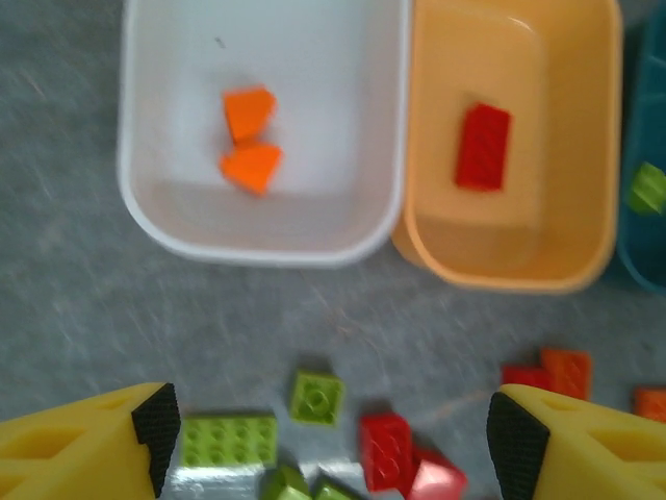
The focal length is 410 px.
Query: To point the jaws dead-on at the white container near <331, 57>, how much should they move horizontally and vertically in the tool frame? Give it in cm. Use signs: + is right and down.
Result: [-0.3, -6.9]
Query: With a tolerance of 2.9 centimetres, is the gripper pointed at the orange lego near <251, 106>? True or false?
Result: False
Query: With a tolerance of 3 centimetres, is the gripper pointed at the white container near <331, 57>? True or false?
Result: False
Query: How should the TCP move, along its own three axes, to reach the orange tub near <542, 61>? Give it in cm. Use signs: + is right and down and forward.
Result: [18.0, -6.6, 32.2]
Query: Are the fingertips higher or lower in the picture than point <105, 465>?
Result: Higher
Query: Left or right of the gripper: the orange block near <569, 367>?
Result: right
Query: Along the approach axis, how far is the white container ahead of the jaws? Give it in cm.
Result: 27.4
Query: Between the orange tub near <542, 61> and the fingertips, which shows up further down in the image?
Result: The fingertips
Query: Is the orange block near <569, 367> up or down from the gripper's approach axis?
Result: down
